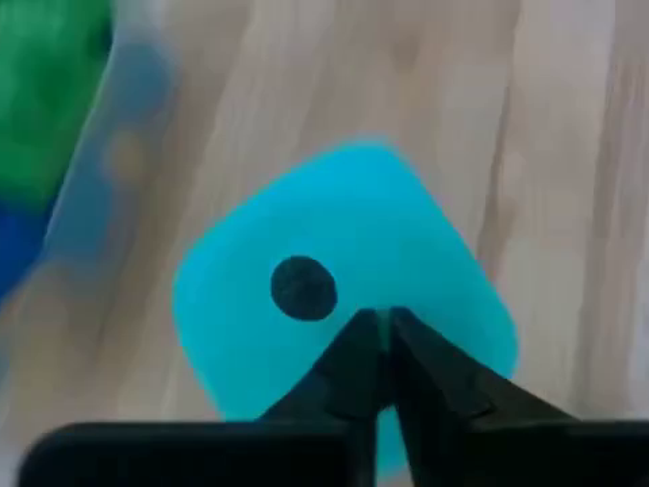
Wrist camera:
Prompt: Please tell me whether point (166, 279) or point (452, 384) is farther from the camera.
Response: point (166, 279)

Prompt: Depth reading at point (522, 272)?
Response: 16.0 centimeters

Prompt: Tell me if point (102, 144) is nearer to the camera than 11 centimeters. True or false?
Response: false

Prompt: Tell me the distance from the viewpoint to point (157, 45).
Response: 19.1 centimeters

